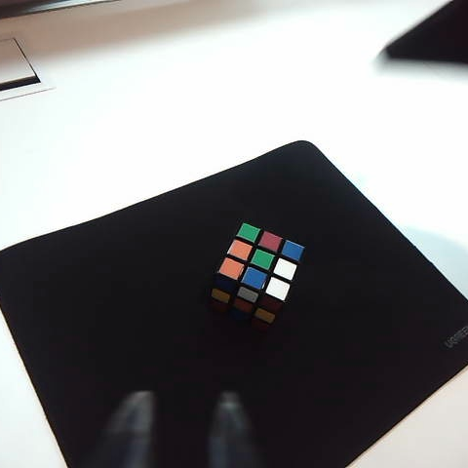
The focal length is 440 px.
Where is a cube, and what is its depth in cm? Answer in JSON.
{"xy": [253, 278], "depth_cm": 33.2}
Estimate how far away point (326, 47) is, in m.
0.65
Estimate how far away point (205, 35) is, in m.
0.61
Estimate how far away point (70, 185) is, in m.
0.43
